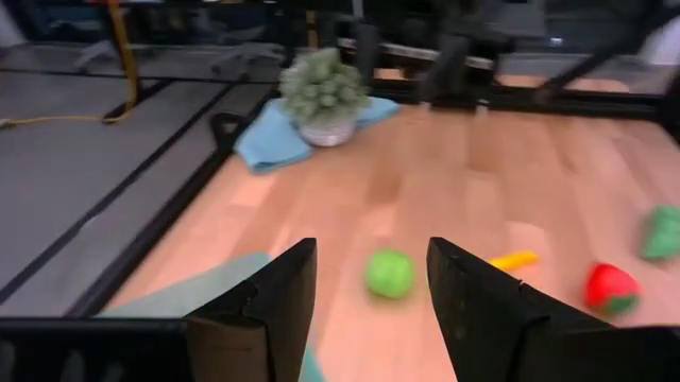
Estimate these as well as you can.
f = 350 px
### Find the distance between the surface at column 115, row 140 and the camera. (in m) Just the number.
2.280

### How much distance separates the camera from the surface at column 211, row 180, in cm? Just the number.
53.2

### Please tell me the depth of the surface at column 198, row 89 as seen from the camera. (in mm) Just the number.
2815

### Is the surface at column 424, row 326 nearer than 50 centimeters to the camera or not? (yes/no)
Yes

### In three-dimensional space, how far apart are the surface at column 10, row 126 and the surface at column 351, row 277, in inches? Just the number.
129.6

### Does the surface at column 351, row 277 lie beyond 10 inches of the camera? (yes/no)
Yes

